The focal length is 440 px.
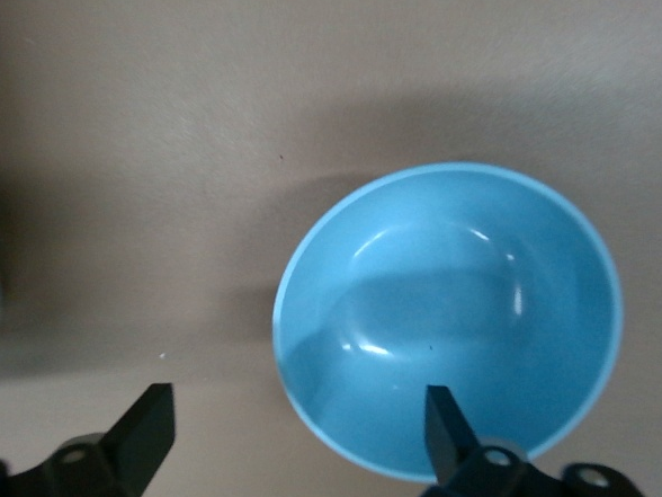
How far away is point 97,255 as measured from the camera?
0.712 ft

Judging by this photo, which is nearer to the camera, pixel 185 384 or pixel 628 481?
pixel 628 481

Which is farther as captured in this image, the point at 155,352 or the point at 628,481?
the point at 155,352

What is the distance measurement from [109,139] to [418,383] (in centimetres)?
19.1

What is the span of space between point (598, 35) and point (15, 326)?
318 millimetres

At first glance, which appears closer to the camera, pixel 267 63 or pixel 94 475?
pixel 94 475

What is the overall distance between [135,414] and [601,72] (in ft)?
0.77

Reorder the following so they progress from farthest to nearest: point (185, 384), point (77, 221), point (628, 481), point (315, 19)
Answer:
point (185, 384)
point (77, 221)
point (315, 19)
point (628, 481)

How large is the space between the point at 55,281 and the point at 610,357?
0.26 m

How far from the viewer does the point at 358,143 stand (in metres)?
0.20

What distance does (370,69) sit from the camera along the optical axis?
0.647 ft

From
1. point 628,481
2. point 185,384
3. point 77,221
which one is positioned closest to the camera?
point 628,481

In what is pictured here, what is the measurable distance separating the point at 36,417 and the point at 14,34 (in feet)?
0.65

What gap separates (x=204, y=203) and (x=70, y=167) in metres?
0.07

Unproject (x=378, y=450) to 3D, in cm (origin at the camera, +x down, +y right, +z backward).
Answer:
(8.9, 2.1, -19.2)

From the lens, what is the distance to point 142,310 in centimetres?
22.4

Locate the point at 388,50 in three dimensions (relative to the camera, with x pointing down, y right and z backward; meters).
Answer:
(-0.089, 0.026, -0.195)

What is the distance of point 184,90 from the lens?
199mm

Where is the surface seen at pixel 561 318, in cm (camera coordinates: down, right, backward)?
(3.2, 10.4, -19.7)

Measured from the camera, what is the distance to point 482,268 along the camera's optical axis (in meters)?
0.21

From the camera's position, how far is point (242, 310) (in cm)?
22.5

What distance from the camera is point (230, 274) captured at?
8.66 inches

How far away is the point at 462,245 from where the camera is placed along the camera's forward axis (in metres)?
0.21
